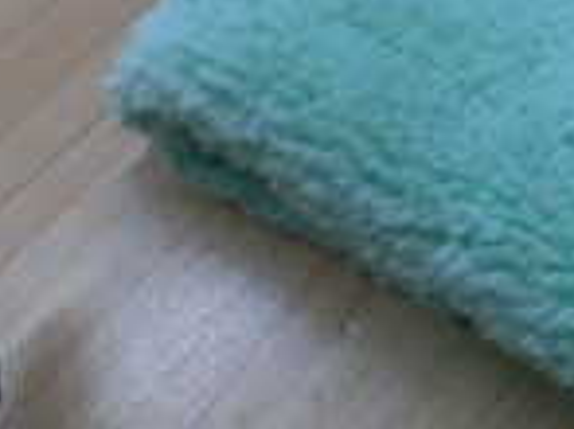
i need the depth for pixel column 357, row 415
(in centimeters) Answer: 10.5 cm or so.
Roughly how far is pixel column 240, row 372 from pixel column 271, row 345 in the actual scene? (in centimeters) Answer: Roughly 0.5 cm.
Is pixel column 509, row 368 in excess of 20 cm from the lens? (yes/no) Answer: no
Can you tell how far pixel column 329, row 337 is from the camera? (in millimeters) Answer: About 109 mm from the camera.
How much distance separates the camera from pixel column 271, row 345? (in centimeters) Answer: Close to 10.9 cm.
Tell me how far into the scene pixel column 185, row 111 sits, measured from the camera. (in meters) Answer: Around 0.099 m.
